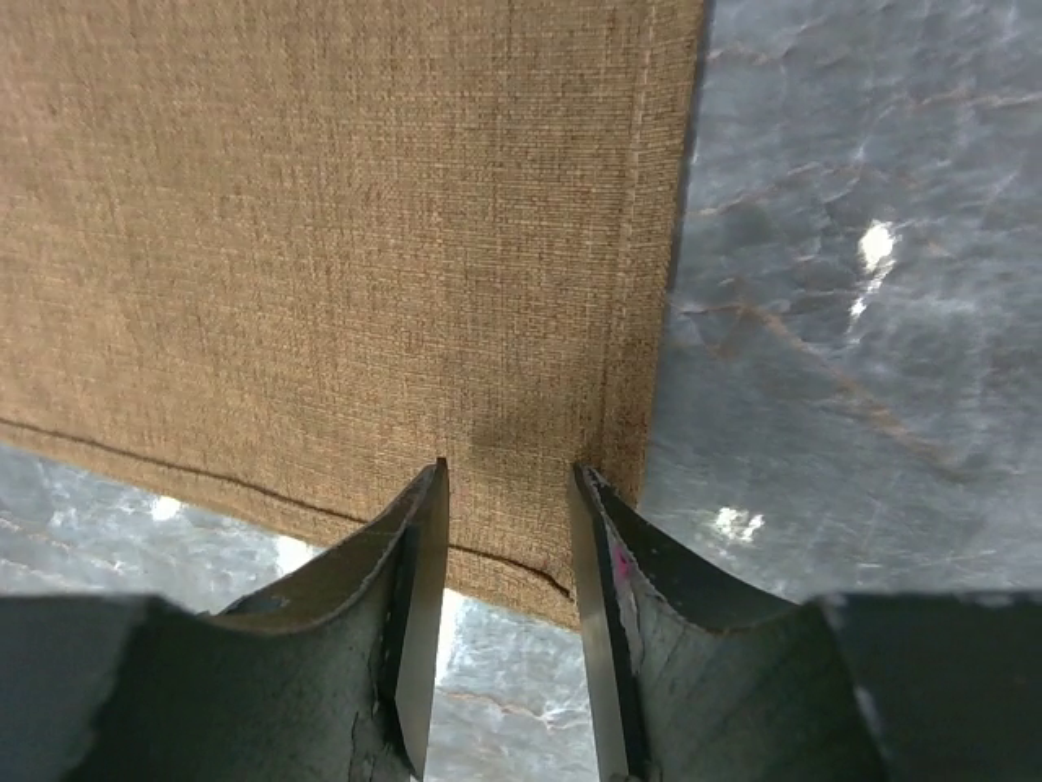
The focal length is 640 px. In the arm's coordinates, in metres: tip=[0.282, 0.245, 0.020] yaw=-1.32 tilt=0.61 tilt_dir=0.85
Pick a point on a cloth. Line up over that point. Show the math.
Cloth: at (328, 245)
Where the gripper would land: (524, 463)
Gap right in the image ~ -0.049 m
Gap up in the image ~ 0.051 m
Image right, in the arm's axes = (cos(yaw), sin(yaw)) = (cos(-1.32), sin(-1.32)) = (0.248, -0.969)
Image up, in the arm's axes = (-sin(yaw), cos(yaw)) = (0.969, 0.248)
Move = gap right * image right + gap up * image up = -0.049 * (0.248, -0.969) + 0.051 * (0.969, 0.248) = (0.037, 0.060) m
New position = tip + move = (0.282, 0.245) + (0.037, 0.060) = (0.319, 0.305) m
Length of the move = sqrt(0.037**2 + 0.060**2) = 0.070 m
Lined up already (within 0.02 m)? 0.070 >= 0.02, so no
